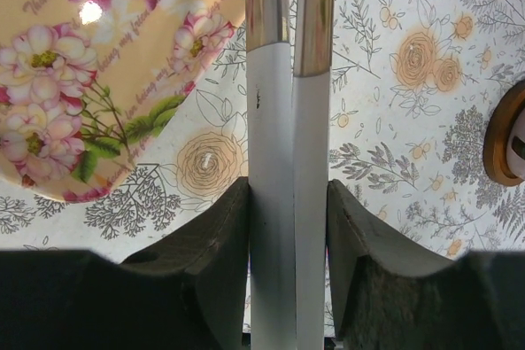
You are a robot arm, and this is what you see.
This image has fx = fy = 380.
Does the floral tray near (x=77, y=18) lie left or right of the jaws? Left
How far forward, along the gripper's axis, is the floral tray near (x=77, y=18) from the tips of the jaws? 6.5 cm
